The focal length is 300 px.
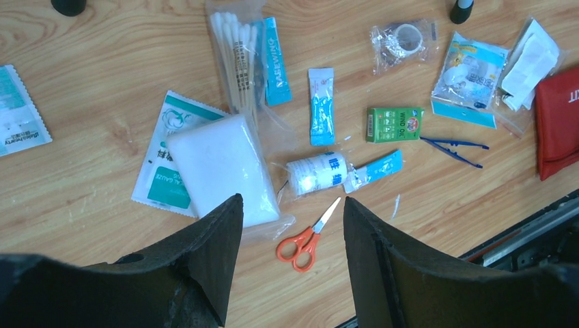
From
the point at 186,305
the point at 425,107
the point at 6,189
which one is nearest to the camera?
the point at 186,305

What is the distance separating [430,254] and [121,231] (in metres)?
0.26

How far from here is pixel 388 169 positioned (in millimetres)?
329

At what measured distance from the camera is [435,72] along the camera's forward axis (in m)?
0.33

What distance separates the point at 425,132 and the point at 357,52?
12.4 cm

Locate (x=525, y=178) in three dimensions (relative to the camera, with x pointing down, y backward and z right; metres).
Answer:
(0.017, -0.408, 0.323)

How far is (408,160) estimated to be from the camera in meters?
0.34

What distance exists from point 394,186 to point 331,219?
0.278ft

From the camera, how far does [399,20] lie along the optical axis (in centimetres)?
30.5

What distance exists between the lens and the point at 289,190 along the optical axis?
0.991ft

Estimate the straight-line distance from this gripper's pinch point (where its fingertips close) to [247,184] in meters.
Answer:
0.11

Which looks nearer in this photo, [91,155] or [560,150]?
[91,155]

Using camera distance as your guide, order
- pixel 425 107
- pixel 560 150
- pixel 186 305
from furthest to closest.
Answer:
pixel 560 150, pixel 425 107, pixel 186 305

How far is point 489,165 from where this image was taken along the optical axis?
382 mm

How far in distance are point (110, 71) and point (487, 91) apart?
38.3cm

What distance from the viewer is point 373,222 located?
0.10m

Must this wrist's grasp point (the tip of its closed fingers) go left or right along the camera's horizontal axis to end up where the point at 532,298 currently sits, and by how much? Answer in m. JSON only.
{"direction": "right", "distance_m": 0.031}

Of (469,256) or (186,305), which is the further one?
(469,256)

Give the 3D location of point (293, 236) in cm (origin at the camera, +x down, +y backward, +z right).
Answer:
(7.3, -31.3, -0.2)

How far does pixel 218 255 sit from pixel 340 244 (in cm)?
25.2

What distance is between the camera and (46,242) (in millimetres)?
243

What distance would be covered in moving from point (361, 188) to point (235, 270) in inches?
6.26

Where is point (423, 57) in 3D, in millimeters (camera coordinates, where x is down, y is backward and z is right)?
(-119, -319, 140)

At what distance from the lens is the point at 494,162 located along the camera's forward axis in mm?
384

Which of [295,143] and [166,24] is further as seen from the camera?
[295,143]

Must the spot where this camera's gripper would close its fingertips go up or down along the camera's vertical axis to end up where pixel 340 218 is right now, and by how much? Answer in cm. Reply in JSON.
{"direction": "down", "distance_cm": 3.9}

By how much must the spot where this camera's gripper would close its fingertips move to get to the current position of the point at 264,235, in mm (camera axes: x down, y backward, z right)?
(49, -137, -28)
